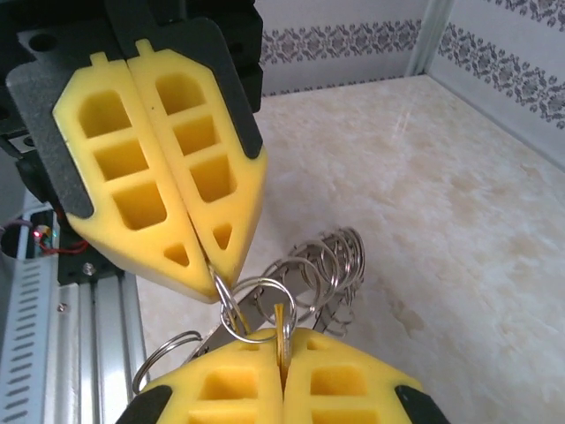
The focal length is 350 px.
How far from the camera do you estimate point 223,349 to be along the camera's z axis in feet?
0.26

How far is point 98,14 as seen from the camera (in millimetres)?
89

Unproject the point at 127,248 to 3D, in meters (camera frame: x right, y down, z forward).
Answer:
(-0.037, 0.008, 0.081)

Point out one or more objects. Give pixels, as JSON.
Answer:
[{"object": "keyring", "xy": [334, 258]}, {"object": "loose split ring", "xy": [168, 355]}]

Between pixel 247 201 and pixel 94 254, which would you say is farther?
pixel 94 254

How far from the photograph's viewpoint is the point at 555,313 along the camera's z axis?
1.329 feet

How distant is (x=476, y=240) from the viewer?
0.48 meters

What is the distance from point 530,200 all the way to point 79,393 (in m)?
0.65

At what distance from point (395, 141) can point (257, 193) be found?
23.31 inches

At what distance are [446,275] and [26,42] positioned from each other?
17.95 inches

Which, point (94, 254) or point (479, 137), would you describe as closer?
point (94, 254)

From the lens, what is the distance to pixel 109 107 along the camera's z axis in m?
0.09

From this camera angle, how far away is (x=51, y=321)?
0.36 meters

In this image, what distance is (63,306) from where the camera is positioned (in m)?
0.37

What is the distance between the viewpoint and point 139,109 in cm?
8.5

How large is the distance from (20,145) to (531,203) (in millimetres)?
634

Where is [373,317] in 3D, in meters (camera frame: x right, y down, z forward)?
(0.102, 0.114, 0.389)
